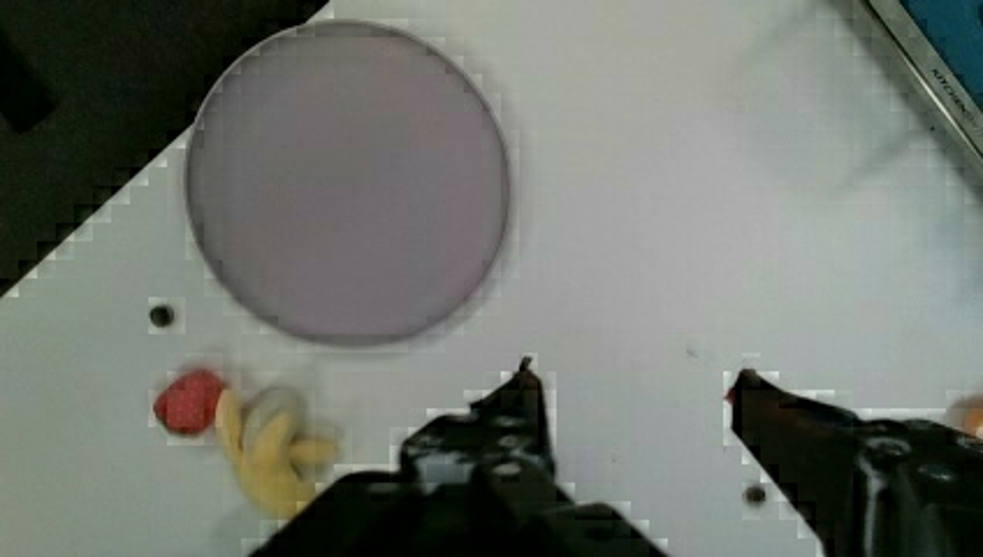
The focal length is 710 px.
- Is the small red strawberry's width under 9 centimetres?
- Yes
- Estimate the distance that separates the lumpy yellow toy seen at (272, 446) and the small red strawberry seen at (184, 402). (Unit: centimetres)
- Approximately 7.7 centimetres
